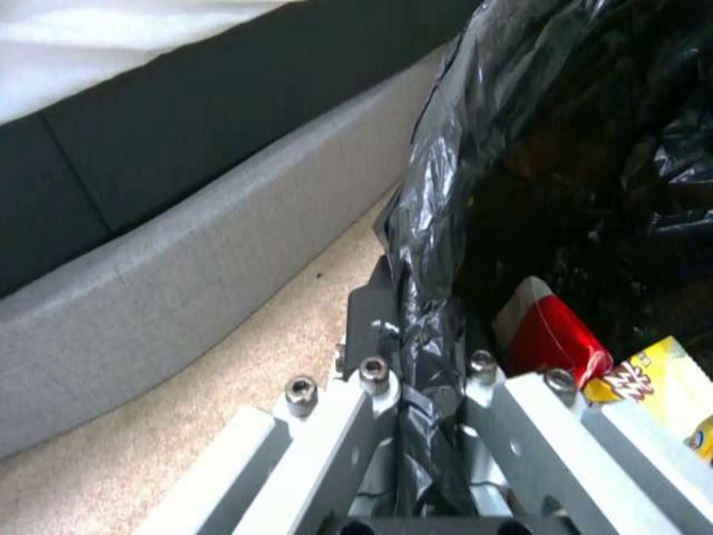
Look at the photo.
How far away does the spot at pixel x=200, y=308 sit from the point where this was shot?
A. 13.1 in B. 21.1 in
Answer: B. 21.1 in
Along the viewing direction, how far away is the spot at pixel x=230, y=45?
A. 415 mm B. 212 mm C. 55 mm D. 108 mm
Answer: A. 415 mm
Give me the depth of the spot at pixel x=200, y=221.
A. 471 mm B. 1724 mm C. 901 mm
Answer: A. 471 mm
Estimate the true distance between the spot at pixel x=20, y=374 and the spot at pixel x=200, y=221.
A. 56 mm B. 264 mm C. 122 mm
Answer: B. 264 mm
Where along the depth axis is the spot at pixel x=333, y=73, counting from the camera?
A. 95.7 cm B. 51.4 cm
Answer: B. 51.4 cm
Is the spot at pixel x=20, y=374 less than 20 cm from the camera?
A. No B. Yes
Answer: A. No
